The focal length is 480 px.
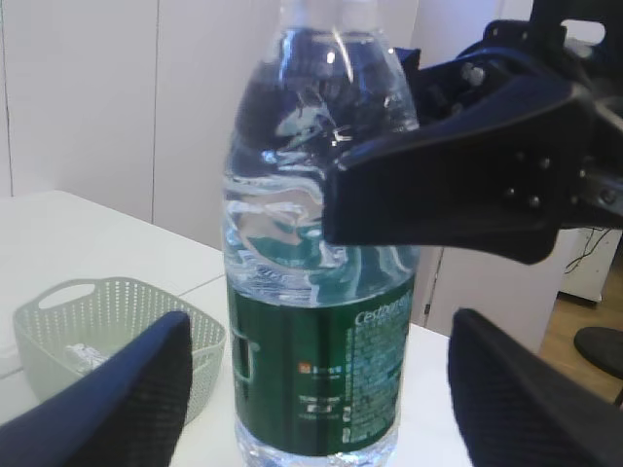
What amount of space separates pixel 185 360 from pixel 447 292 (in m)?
1.688

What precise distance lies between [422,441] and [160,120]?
41.91 inches

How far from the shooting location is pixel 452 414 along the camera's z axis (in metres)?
0.579

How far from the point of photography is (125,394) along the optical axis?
8.3cm

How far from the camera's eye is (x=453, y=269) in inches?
65.69

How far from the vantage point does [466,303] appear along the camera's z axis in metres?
1.676

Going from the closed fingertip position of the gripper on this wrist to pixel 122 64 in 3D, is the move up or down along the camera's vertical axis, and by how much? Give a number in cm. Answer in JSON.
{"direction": "up", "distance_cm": 39.4}

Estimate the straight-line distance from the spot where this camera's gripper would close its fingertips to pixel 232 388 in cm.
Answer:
49.5

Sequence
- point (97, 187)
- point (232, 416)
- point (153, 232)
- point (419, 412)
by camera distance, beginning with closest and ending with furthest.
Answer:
point (232, 416) → point (419, 412) → point (153, 232) → point (97, 187)

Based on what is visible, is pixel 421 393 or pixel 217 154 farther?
pixel 217 154

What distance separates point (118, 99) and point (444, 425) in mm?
1021

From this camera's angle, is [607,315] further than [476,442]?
Yes

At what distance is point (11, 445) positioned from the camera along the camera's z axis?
2.58 inches

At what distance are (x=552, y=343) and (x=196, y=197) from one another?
141.9 cm

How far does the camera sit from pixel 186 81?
4.342 ft

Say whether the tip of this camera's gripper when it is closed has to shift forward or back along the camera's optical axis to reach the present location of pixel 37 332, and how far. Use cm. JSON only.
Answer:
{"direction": "forward", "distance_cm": 41.5}

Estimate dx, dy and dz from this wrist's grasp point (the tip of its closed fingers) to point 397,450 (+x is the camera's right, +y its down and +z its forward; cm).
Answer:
(8.9, 21.7, 39.3)

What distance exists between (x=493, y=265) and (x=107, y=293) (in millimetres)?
1306

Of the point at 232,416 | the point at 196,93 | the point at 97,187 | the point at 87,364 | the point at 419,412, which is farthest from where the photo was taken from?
the point at 196,93

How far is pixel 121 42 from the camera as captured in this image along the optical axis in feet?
3.676

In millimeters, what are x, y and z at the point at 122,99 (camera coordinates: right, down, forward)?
(-464, -288, 1179)

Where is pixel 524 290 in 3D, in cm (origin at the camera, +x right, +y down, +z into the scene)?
(68.3, 23.5, 155.1)

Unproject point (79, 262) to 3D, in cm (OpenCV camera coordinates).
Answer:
(-39.8, 7.7, 82.6)

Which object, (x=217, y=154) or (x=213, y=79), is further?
(x=217, y=154)

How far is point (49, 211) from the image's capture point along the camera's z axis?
3.347ft

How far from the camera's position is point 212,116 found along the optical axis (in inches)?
57.58

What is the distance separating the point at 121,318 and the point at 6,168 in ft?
2.013
